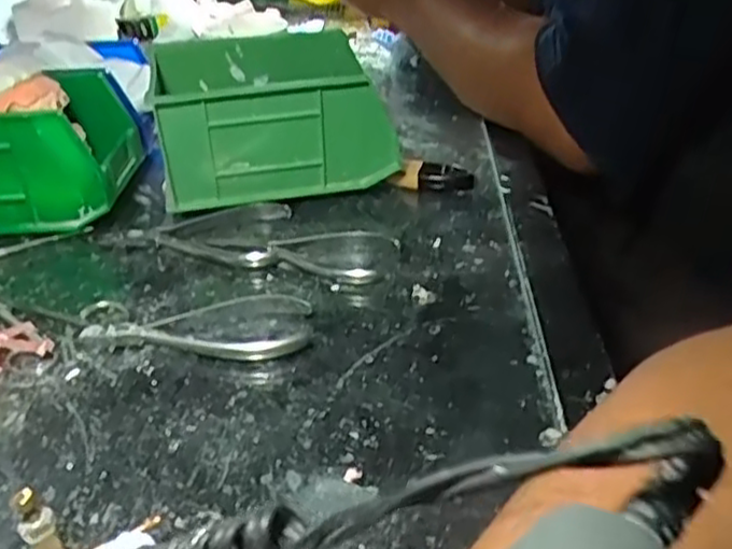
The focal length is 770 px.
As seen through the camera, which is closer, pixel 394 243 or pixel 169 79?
pixel 394 243

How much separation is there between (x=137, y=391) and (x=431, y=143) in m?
0.39

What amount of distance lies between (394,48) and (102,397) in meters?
0.67

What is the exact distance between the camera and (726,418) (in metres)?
0.24

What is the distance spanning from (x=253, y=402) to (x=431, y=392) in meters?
0.09

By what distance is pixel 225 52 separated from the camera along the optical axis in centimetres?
57.8

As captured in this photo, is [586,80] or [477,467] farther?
[586,80]

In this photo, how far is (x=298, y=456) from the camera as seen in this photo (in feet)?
1.12

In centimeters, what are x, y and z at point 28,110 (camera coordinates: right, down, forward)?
(-22.0, -10.7, 50.1)

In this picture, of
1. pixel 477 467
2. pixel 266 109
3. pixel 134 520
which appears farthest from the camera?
pixel 266 109

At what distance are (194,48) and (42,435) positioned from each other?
12.61 inches

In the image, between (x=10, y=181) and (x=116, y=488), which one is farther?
(x=10, y=181)

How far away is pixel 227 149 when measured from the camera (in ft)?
1.75

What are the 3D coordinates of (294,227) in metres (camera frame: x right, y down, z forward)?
(-0.051, -0.033, 0.549)

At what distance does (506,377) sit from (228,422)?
13.9 centimetres

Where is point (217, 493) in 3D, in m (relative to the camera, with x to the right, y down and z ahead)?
(-0.062, 0.092, 0.324)

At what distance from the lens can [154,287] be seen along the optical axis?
47.3 centimetres

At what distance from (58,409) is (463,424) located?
196 millimetres

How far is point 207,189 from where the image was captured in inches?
21.46

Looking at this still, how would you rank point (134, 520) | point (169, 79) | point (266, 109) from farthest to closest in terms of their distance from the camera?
point (169, 79)
point (266, 109)
point (134, 520)

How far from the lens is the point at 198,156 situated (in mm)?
529

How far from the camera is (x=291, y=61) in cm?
59.2

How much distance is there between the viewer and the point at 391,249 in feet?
1.64
